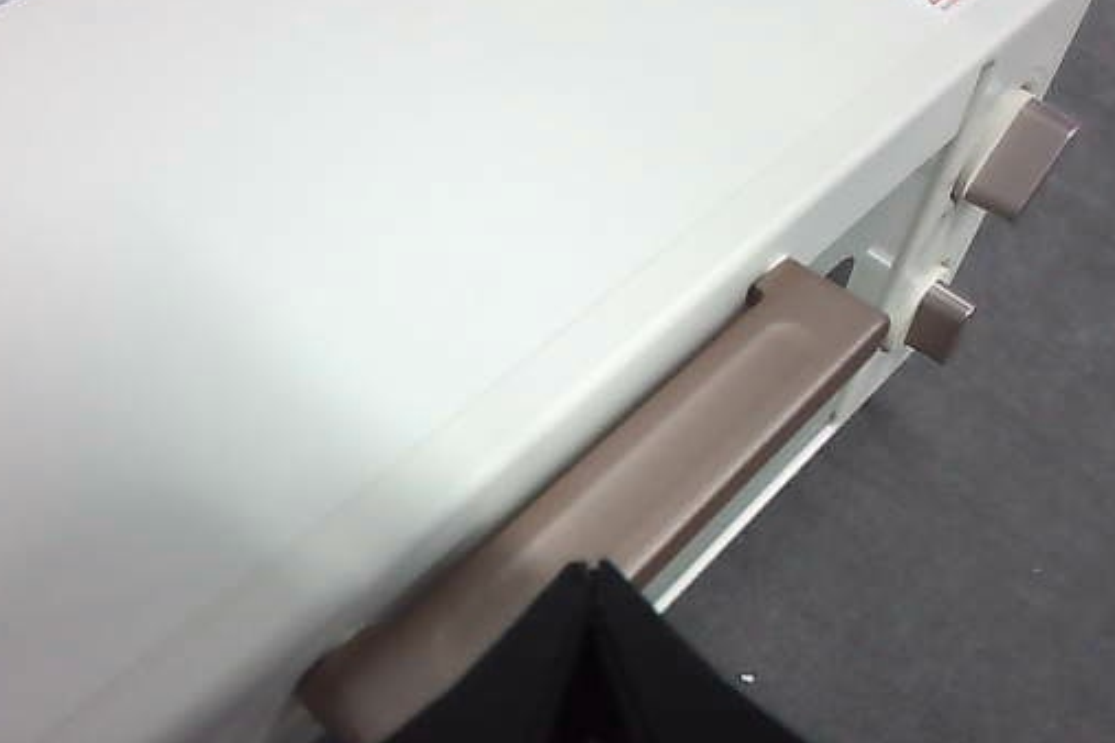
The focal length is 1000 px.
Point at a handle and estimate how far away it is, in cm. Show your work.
Position in the image: (627, 504)
Edges: (343, 741), (856, 299)
Size in pixels = √((856 − 343)² + (741 − 299)²) = 677 px
Physical size ≈ 13.3 cm
Distance = focal length × physical size / size in pixels = 1000 × 13.3 / 677 = 19.6 cm
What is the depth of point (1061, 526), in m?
0.404
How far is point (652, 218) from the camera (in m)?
0.209
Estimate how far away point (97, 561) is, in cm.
16.1
